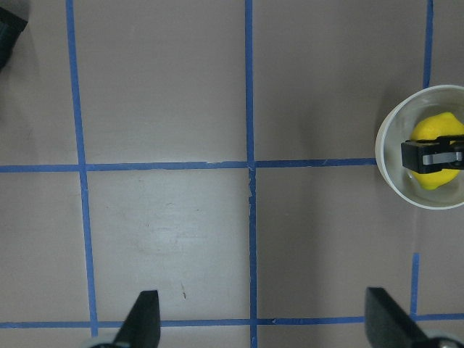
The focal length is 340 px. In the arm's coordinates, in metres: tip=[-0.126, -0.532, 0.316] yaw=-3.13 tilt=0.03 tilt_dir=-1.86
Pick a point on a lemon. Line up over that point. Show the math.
Lemon: pixel (444, 123)
Where the gripper would land: (242, 196)
Gap right in the picture: about 0.244 m
Gap up in the picture: about 0.093 m
Picture right, in the arm's axes = (cos(yaw), sin(yaw)) = (cos(-3.13), sin(-3.13)) = (-1.000, -0.012)
Picture up, in the arm's axes = (-sin(yaw), cos(yaw)) = (0.012, -1.000)
Move = gap right * picture right + gap up * picture up = 0.244 * (-1.000, -0.012) + 0.093 * (0.012, -1.000) = (-0.243, -0.096) m
New position = tip + move = (-0.126, -0.532) + (-0.243, -0.096) = (-0.369, -0.628) m
Distance to move = sqrt((-0.243)^2 + (-0.096)^2) = 0.261 m
Already lined up (within 0.02 m)? 0.261 >= 0.02, so no
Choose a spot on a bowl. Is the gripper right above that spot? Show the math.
Bowl: pixel (437, 99)
Where the gripper would land: (242, 196)
Gap right in the picture: about 0.259 m
Gap up in the picture: about 0.127 m
Picture right, in the arm's axes = (cos(yaw), sin(yaw)) = (cos(-3.13), sin(-3.13)) = (-1.000, -0.012)
Picture up, in the arm's axes = (-sin(yaw), cos(yaw)) = (0.012, -1.000)
Move = gap right * picture right + gap up * picture up = 0.259 * (-1.000, -0.012) + 0.127 * (0.012, -1.000) = (-0.257, -0.130) m
New position = tip + move = (-0.126, -0.532) + (-0.257, -0.130) = (-0.383, -0.662) m
Distance to move = sqrt((-0.257)^2 + (-0.130)^2) = 0.288 m
Lined up (within 0.02 m)? 0.288 >= 0.02, so no
